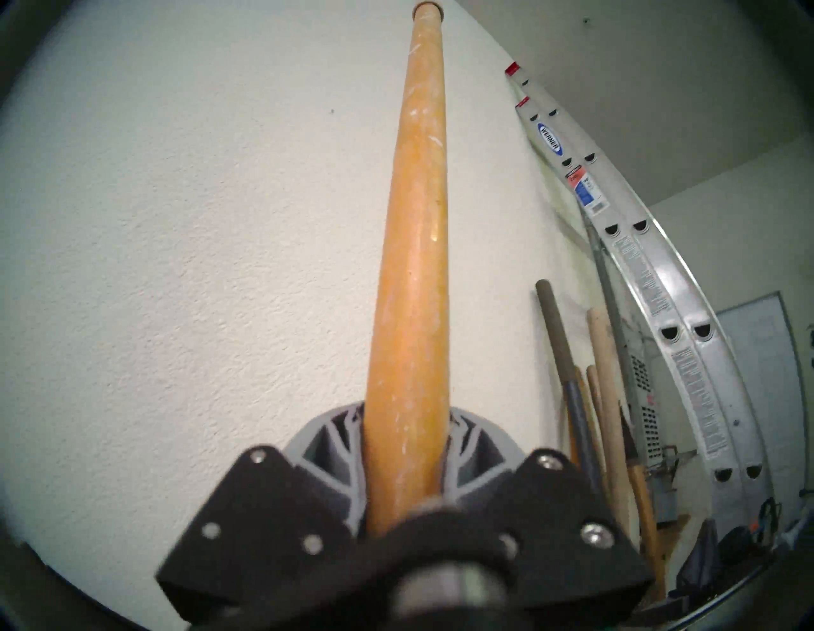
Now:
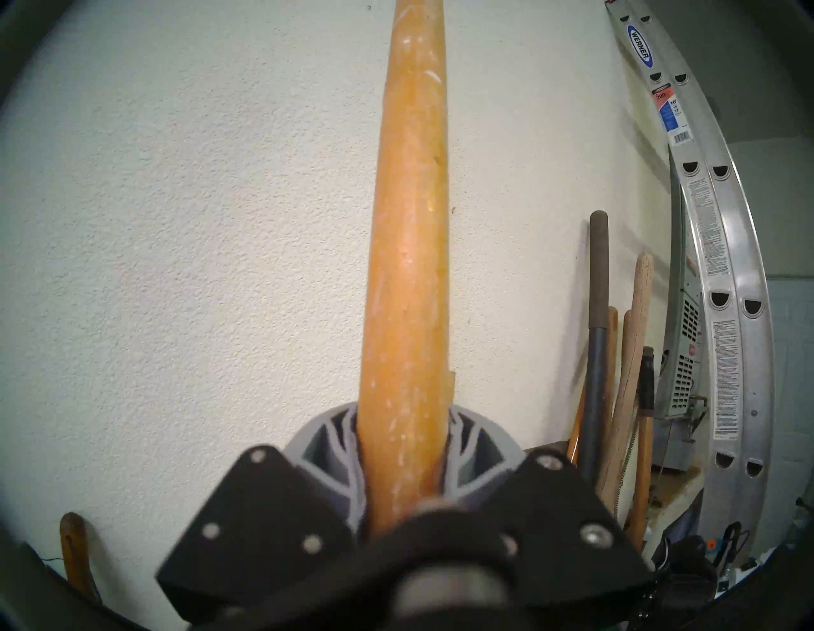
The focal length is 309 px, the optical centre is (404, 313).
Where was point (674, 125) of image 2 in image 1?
[590, 199]
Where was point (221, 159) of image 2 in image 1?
[202, 228]
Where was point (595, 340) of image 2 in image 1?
[571, 394]
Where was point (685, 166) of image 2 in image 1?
[606, 230]
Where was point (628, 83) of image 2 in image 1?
[542, 175]
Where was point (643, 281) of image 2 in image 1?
[599, 331]
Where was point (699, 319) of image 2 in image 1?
[648, 370]
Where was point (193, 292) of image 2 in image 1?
[165, 362]
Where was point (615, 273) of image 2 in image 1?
[567, 334]
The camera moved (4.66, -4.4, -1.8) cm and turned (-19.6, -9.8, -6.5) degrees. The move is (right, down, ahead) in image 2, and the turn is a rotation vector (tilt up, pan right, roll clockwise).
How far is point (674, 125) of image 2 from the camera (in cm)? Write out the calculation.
Match in image 1: (590, 199)
Lens distortion: too large to triangulate
Depth ~ 57.6 cm
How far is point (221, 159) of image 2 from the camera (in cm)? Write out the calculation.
Match in image 1: (202, 228)
Lens distortion: too large to triangulate
Depth ~ 27.5 cm
